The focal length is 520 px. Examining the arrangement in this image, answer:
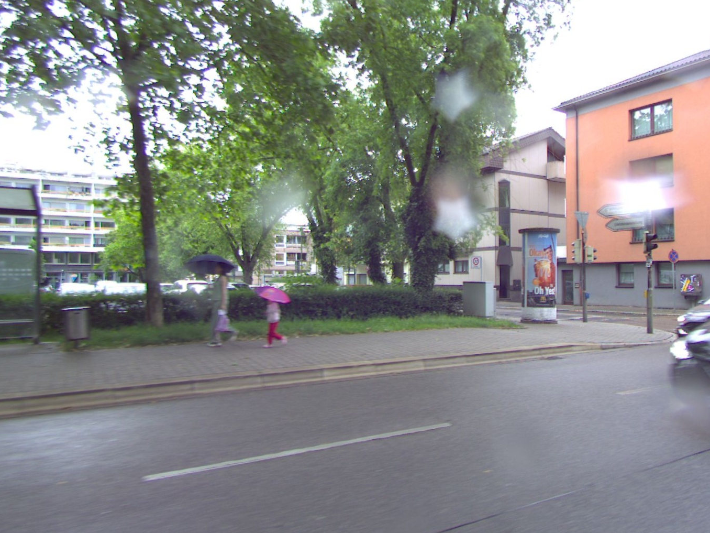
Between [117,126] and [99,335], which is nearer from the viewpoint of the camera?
[99,335]

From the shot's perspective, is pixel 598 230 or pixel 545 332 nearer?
pixel 545 332

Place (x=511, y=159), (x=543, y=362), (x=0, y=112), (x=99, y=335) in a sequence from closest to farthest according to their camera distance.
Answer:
(x=0, y=112) → (x=543, y=362) → (x=99, y=335) → (x=511, y=159)

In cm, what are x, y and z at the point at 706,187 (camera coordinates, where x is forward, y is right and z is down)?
(2468, 1738, -374)

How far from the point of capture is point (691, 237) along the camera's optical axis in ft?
82.9

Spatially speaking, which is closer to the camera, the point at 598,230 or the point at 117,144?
the point at 117,144

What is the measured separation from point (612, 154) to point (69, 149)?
2694 centimetres

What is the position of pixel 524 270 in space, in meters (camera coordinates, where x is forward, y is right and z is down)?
(17.97, 6.01, 0.13)

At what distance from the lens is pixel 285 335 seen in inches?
403

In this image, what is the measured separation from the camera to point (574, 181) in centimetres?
3087

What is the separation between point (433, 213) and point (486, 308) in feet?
11.5

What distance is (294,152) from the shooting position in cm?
1458

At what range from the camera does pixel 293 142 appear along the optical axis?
1422 cm

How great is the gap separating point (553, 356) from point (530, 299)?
8.32 metres

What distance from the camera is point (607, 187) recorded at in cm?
2910

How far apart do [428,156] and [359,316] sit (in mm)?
5495

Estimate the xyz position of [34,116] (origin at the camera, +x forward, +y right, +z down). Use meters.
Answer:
(9.08, -5.49, -2.47)

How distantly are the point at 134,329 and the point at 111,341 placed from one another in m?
0.94

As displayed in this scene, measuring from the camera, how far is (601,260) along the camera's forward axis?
29662 millimetres

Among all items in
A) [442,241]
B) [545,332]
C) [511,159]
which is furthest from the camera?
[511,159]

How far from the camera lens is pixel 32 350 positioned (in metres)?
9.06

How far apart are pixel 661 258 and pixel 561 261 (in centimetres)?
613

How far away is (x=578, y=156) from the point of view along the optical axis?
3067cm
